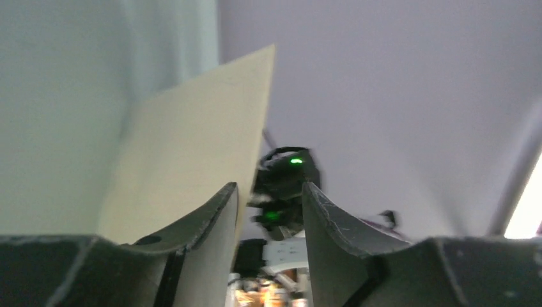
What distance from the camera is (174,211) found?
0.220 m

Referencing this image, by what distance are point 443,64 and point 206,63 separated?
2.104ft

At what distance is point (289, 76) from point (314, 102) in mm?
108

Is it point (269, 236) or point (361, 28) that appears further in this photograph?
point (361, 28)

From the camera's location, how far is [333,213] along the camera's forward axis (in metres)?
0.098

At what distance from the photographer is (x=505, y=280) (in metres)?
0.031

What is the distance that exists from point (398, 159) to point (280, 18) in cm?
55.9

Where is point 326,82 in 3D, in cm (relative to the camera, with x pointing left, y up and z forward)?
(-15.6, 20.5, 79.4)

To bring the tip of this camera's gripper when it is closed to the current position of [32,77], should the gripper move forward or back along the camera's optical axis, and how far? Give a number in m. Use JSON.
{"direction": "forward", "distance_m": 0.031}

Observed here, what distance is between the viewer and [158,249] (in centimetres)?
6.3

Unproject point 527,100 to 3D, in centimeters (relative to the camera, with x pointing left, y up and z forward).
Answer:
(-73.7, 15.6, 78.9)

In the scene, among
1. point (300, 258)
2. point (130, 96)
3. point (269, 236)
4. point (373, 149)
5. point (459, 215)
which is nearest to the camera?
point (130, 96)

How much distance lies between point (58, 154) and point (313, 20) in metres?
0.691

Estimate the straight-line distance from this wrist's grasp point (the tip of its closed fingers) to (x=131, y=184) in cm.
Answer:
17.2

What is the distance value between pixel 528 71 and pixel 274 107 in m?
0.717

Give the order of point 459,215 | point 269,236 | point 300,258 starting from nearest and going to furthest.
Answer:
point 269,236 < point 300,258 < point 459,215

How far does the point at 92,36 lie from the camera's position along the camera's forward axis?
236 millimetres

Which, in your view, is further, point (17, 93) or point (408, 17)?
point (408, 17)

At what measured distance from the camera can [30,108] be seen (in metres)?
0.180

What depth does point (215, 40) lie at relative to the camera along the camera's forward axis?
26.09 inches

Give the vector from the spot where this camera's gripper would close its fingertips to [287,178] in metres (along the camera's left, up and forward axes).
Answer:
(-0.020, -0.012, 0.198)

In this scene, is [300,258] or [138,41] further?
[300,258]

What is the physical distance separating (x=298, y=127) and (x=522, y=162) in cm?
72.5

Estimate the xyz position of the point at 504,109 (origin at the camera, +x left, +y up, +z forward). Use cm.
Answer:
(-68.1, 13.2, 80.0)

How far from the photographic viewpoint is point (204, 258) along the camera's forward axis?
8.2 cm

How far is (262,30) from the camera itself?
2.444 feet

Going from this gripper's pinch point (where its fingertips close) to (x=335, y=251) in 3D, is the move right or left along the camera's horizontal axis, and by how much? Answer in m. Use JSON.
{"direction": "right", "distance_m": 0.020}
